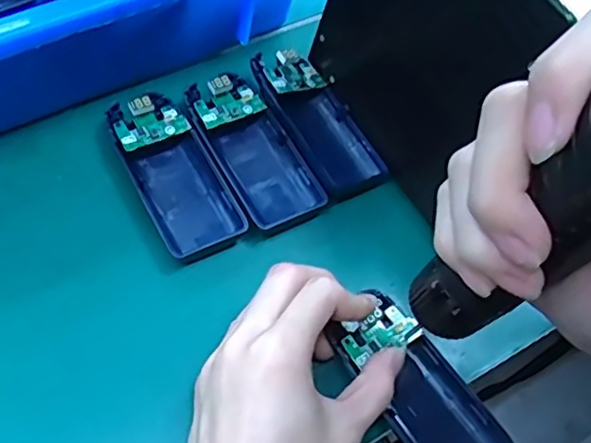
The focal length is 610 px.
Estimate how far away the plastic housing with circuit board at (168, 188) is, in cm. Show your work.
Endpoints: (132, 98), (216, 251)
Real span ≈ 9.6 cm
Span in pixels = √((216 - 132)² + (251 - 98)²) = 175 px
Depth = focal length · real span / span in pixels = 610 · 9.6 / 175 = 33.5 cm
